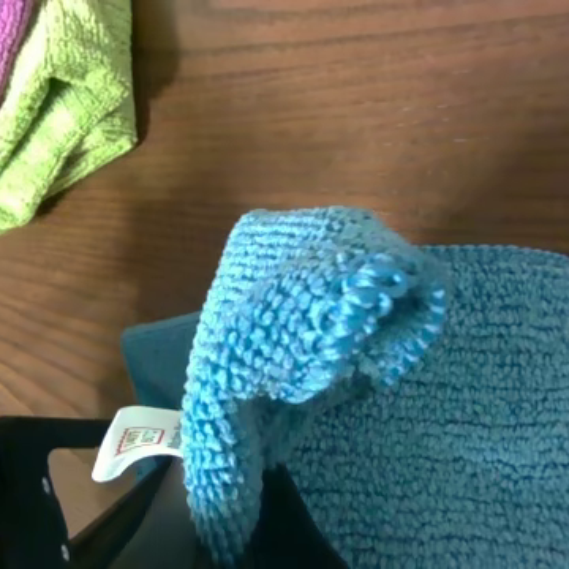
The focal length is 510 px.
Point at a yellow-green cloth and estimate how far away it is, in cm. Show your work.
Location: (65, 124)
Opposite edges: (6, 91), (122, 152)
Span in the image = √((122 − 6)² + (152 − 91)²) = 131 px
Actual span ≈ 6.2 cm
Depth = focal length × actual span / span in the image = 510 × 6.2 / 131 = 24.1 cm
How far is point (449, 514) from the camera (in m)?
0.109
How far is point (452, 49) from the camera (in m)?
0.177
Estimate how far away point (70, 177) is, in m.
0.286
